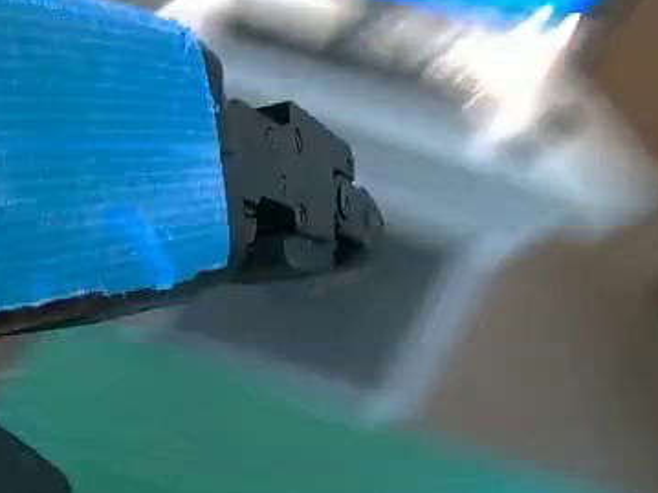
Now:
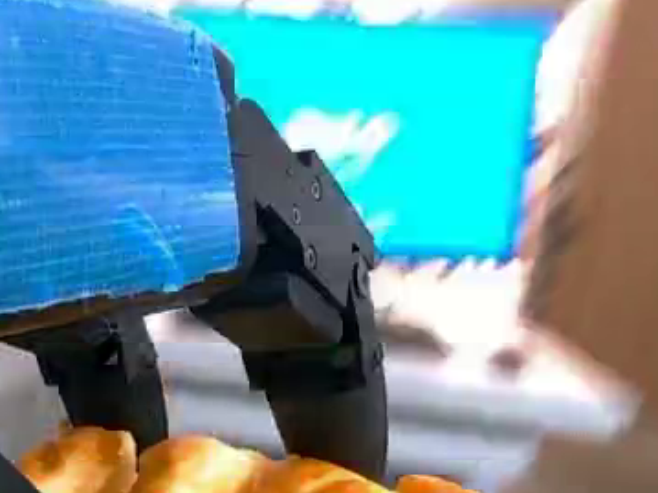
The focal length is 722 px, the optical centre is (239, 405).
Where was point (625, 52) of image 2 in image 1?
out of view
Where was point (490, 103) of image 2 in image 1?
out of view
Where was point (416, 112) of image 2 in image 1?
out of view
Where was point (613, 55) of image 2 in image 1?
out of view
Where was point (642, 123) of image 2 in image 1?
out of view
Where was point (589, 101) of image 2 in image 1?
out of view
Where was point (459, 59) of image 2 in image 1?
out of view
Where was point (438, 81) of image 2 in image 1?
out of view
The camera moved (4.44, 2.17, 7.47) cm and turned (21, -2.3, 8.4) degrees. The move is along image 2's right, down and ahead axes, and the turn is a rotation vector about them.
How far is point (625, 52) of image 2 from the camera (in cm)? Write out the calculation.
In image 1: out of view, so can't triangulate
Depth by eye ≈ 283.0 cm
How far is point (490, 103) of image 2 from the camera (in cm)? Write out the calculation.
In image 1: out of view, so can't triangulate
Depth by eye ≈ 96.0 cm
